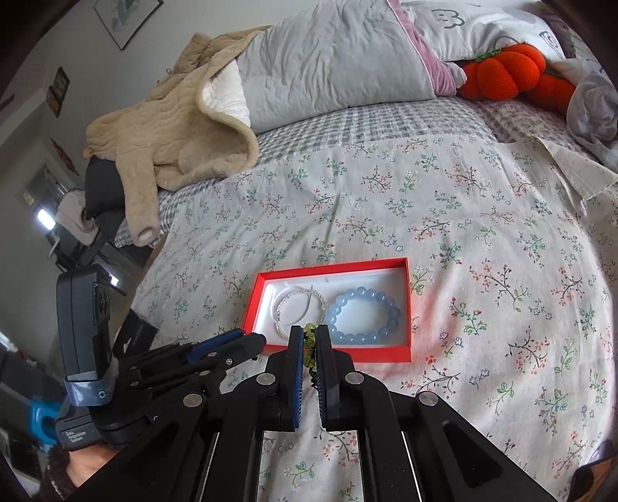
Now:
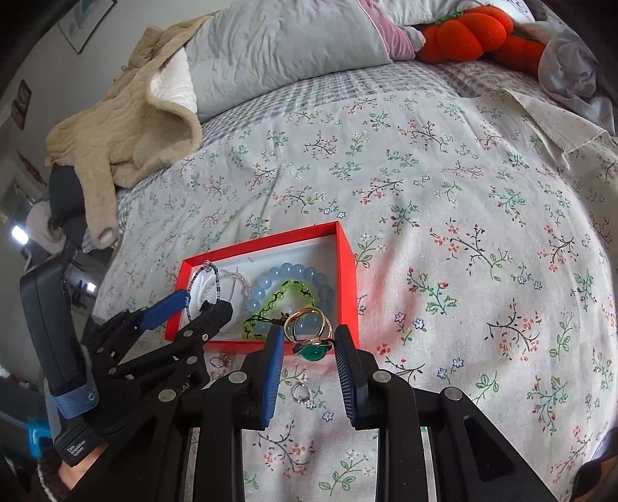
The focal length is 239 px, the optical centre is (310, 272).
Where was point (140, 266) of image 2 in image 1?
[192, 270]
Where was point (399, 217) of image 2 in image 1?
[446, 255]
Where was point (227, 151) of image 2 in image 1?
[286, 173]
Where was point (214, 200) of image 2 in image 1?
[272, 217]
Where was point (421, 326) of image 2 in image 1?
[460, 343]
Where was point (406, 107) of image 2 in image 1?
[452, 151]
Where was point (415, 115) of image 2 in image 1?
[460, 160]
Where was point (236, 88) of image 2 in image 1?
[289, 108]
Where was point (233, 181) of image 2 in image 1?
[291, 201]
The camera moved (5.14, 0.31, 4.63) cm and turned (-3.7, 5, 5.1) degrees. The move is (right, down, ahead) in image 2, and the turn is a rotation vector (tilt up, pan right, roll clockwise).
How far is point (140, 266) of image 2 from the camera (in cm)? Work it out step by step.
Same point in image 1: (192, 270)
Lens distortion: too large to triangulate
Estimated depth ≈ 38.5 cm
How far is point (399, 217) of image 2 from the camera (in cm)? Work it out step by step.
Same point in image 1: (446, 255)
Lens distortion: too large to triangulate
Estimated depth ≈ 22.4 cm
